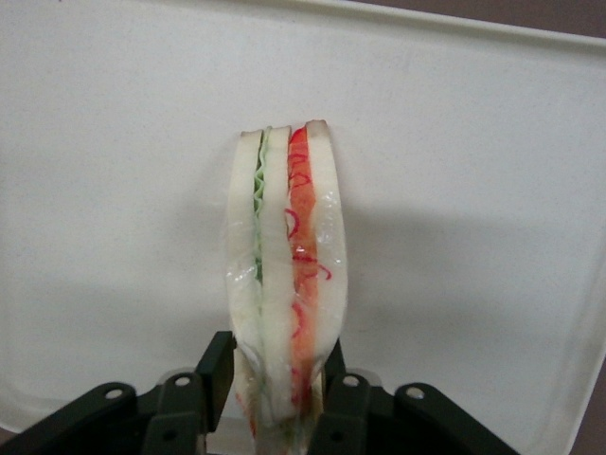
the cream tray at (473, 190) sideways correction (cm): right by 10.7
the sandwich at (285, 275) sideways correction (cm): right by 0.4
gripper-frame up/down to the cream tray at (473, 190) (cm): up by 6.8
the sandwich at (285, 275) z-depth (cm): 14.6
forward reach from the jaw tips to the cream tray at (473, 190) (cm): 5.3
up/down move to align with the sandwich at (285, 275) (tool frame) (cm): up by 3.8
